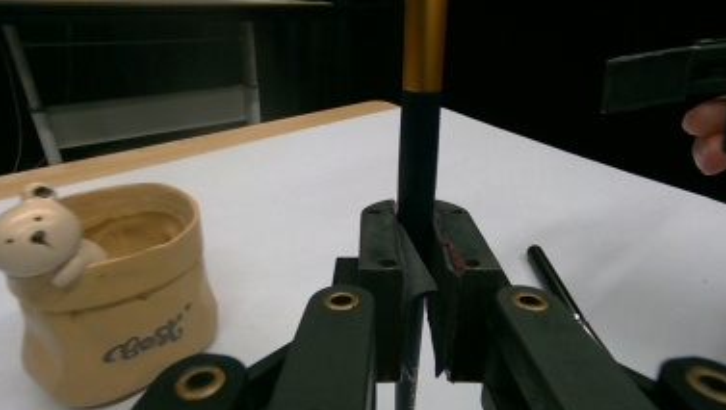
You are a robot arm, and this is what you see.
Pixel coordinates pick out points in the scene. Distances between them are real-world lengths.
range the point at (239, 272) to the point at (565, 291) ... 8.4 in
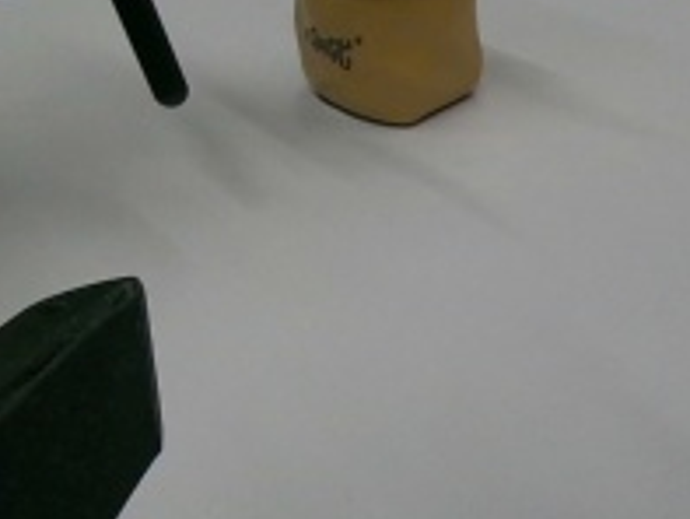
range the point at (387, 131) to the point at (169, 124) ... 3.9 in
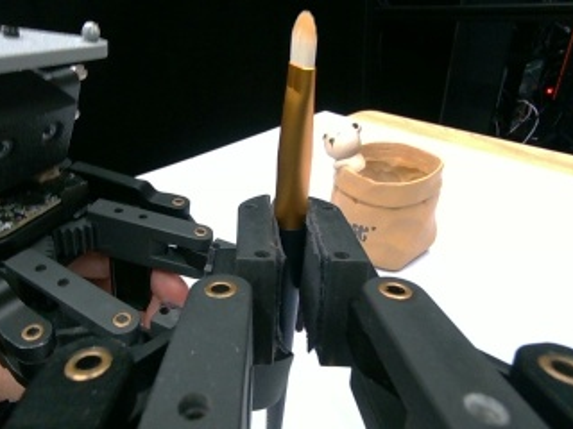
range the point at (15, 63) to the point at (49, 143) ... 1.3 in
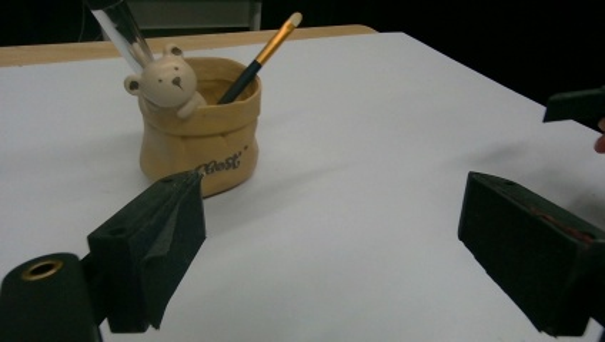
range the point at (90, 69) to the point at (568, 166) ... 21.1 in
